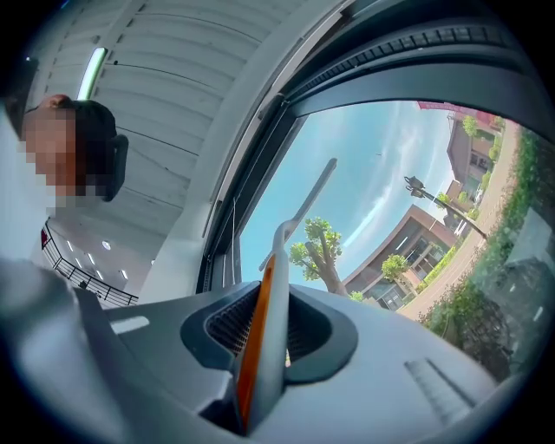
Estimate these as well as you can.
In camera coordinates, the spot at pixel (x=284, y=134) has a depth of 406 mm.
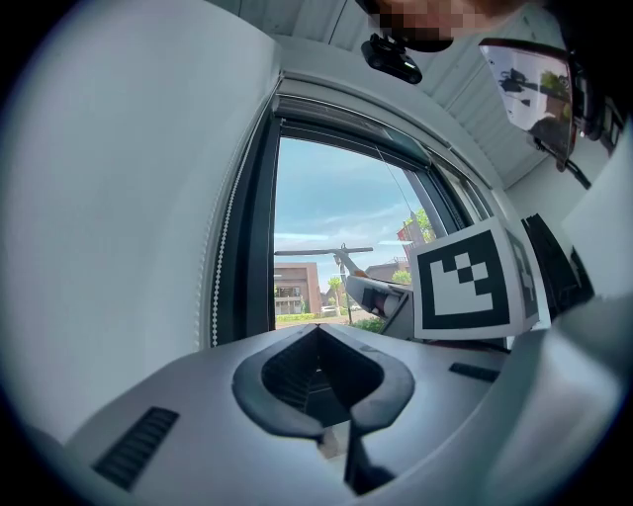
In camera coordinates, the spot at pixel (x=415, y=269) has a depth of 90 mm.
